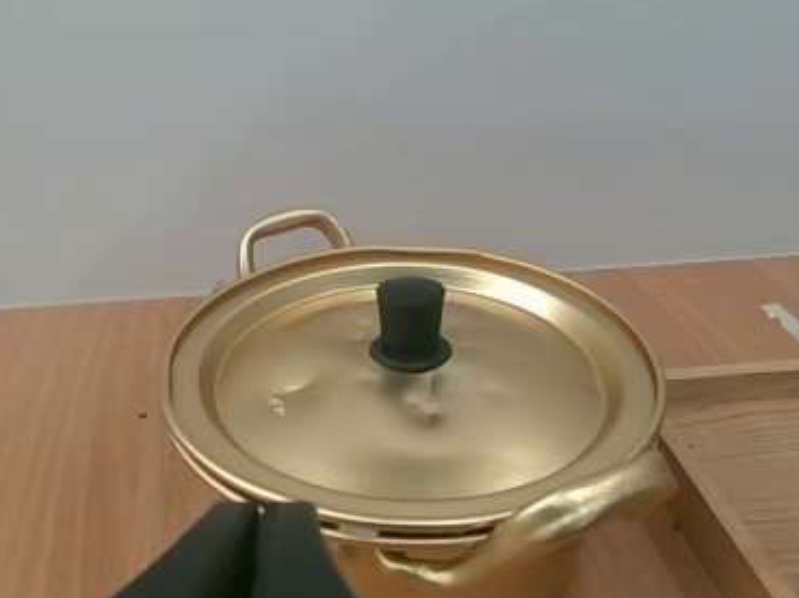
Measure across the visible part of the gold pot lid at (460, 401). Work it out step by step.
True size ≈ 16.5 cm
Edge pixels: (180, 331), (644, 448)
Size in pixels = √((644 - 180)² + (448 - 331)²) = 479 px
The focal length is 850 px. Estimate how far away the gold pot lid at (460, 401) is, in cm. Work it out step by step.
Distance = focal length · true size / size in pixels = 850 · 16.5 / 479 = 29.3 cm
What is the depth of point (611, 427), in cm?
25.8
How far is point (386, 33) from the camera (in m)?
0.43
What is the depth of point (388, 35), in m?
0.43
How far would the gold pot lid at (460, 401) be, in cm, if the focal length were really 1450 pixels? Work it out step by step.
Distance = focal length · true size / size in pixels = 1450 · 16.5 / 479 = 49.9 cm
